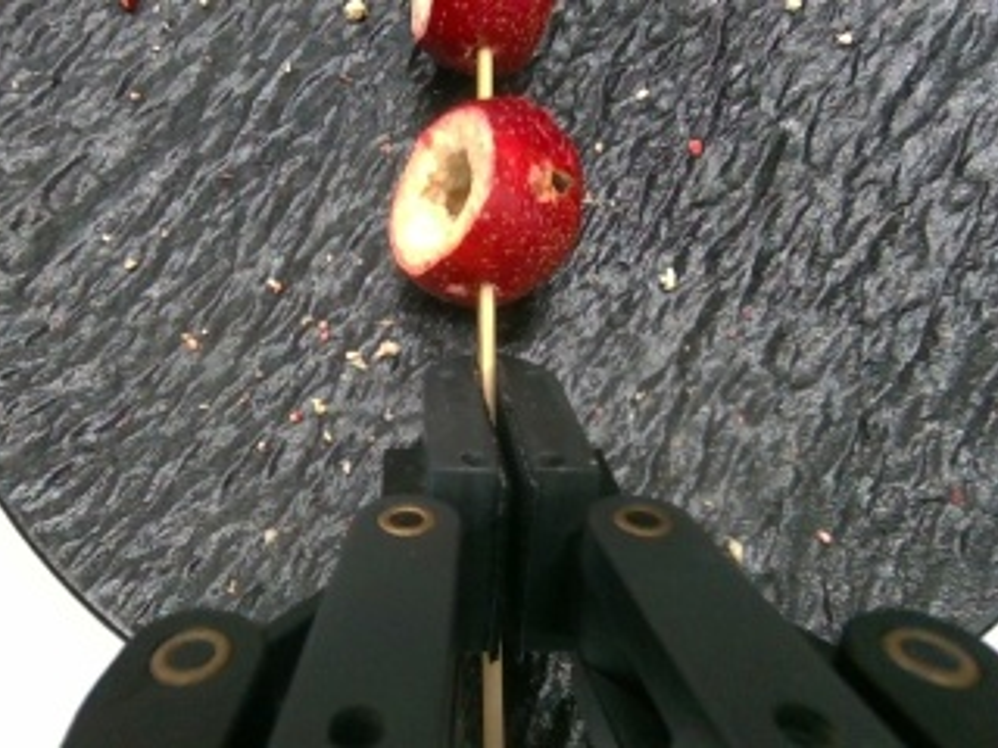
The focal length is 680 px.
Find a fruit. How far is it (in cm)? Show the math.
Location: (491, 185)
Edges: (394, 201), (581, 201)
Span in pixels = 581 − 394 = 187 px
Physical span ≈ 2.6 cm
Depth = focal length × physical span / span in pixels = 680 × 2.6 / 187 = 9.5 cm
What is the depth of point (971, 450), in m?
0.103
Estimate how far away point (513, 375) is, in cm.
9.5
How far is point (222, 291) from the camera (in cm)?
12.0
